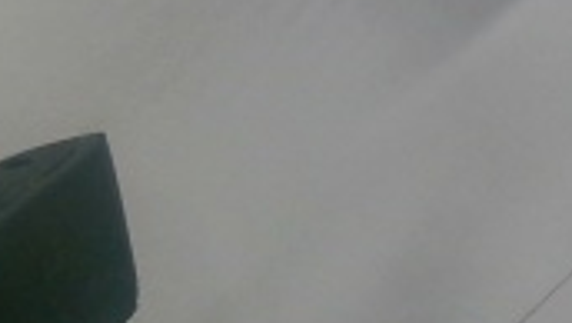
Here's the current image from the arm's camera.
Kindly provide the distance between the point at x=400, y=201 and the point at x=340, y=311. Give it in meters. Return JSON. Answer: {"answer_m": 0.031}
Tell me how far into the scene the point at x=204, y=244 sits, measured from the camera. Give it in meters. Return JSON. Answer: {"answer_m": 0.180}
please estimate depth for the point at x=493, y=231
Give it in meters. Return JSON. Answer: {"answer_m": 0.175}
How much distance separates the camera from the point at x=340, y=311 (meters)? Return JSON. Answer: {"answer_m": 0.171}
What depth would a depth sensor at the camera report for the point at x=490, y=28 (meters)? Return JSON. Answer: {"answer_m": 0.195}
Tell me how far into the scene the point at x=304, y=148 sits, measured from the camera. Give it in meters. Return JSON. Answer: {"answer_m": 0.187}
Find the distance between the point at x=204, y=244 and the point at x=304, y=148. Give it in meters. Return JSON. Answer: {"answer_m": 0.034}
